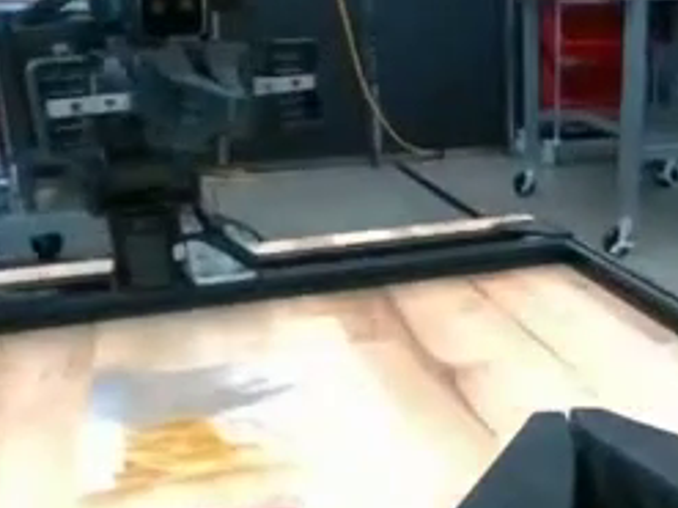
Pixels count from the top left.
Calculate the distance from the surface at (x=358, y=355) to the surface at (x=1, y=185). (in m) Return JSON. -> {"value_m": 2.68}
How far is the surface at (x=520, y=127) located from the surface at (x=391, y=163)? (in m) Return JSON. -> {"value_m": 0.72}
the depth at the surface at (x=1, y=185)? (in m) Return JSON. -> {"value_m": 3.07}
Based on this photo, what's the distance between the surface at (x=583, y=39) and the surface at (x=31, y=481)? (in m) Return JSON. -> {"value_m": 4.17}
